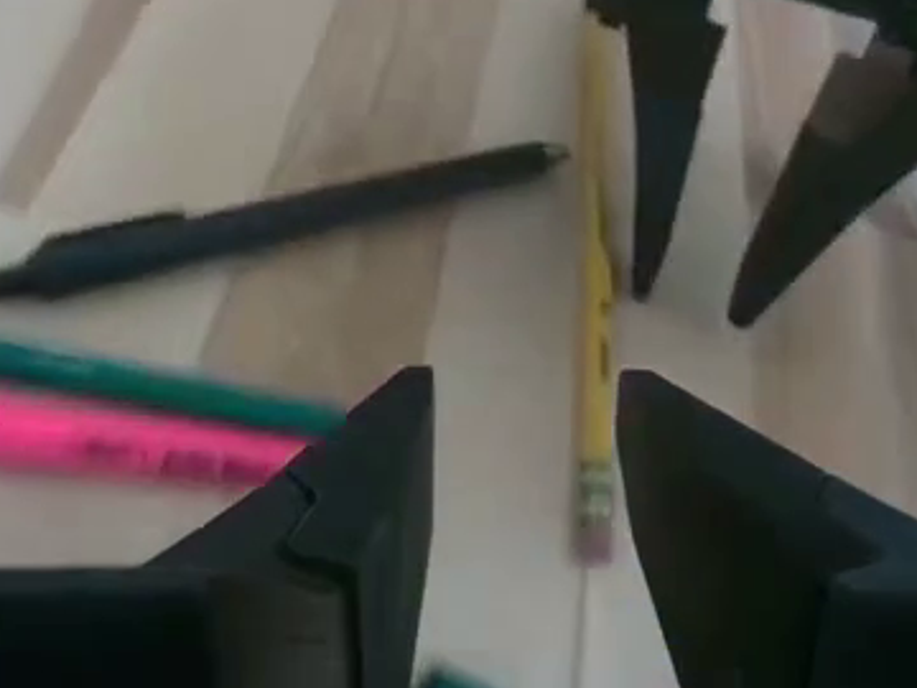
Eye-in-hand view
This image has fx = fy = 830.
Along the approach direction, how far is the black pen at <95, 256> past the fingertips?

58 mm

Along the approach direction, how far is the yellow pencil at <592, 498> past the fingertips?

55 mm

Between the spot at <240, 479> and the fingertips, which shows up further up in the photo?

the fingertips

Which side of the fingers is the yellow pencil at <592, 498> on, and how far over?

20 mm to the right

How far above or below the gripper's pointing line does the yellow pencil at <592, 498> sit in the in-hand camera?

57 mm down

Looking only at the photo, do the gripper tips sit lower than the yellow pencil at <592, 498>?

no

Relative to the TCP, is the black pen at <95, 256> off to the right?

no

